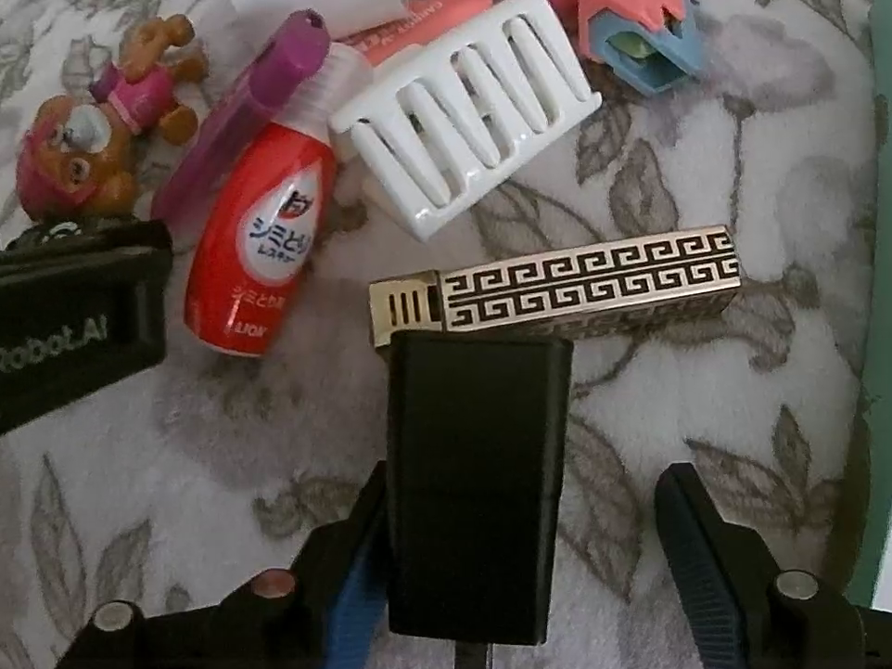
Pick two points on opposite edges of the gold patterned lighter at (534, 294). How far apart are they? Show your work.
Physical span ≈ 7.8 cm
Edges: (370, 321), (739, 262)
Apparent span = √((739 - 370)² + (321 - 262)²) = 374 px
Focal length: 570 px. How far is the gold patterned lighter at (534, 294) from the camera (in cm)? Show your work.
Distance = focal length × physical span / apparent span = 570 × 7.8 / 374 = 11.9 cm
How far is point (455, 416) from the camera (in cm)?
8.6
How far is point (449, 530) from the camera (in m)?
0.083
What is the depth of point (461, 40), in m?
0.098
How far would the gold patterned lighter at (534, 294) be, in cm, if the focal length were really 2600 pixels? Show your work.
Distance = focal length × physical span / apparent span = 2600 × 7.8 / 374 = 54.2 cm
